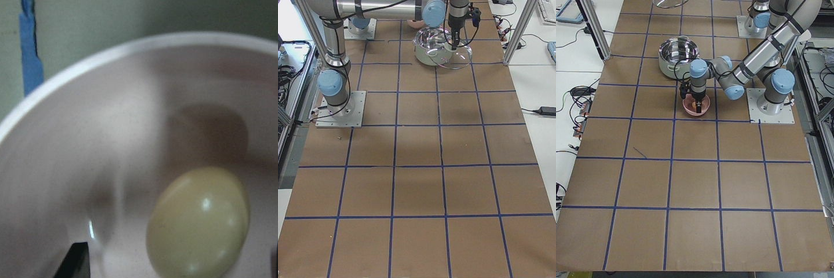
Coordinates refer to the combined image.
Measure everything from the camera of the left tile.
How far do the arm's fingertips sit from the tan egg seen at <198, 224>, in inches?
1.3 inches
